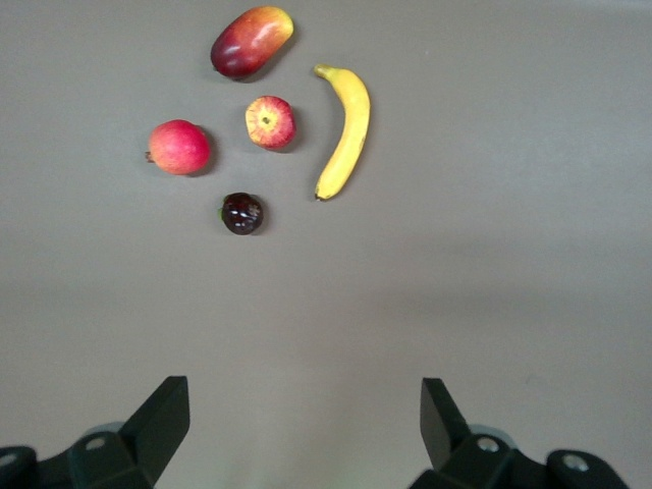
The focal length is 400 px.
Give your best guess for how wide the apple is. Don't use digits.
Six centimetres
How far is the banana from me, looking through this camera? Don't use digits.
Fifty-five centimetres
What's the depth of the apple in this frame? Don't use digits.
Fifty-two centimetres
